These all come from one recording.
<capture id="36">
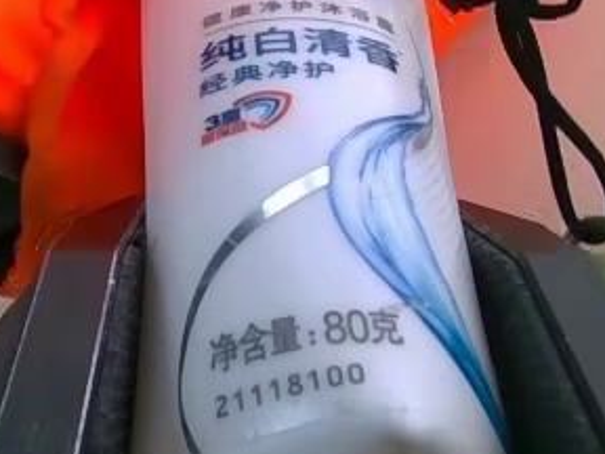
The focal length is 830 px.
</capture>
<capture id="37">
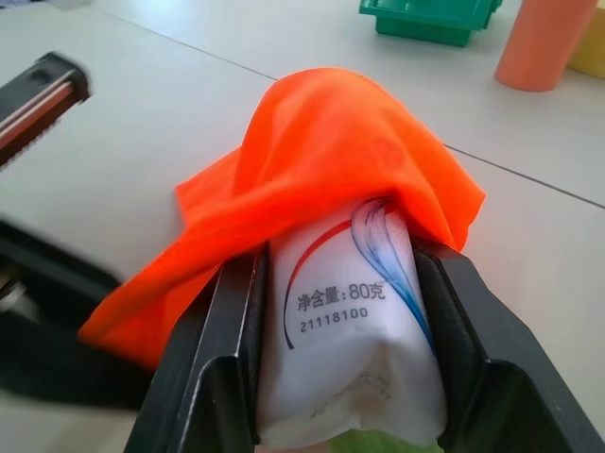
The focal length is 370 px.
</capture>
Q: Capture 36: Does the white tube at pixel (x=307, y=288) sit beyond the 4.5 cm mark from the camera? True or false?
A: true
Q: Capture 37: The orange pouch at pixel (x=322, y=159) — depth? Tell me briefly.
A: The depth of the orange pouch at pixel (x=322, y=159) is 8.0 cm.
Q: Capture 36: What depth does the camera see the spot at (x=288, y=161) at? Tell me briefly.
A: Looking through the camera, the spot at (x=288, y=161) is about 7.4 cm away.
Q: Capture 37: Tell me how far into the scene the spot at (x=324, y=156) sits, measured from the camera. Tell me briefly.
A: The distance between the lens and the spot at (x=324, y=156) is 8.0 cm.
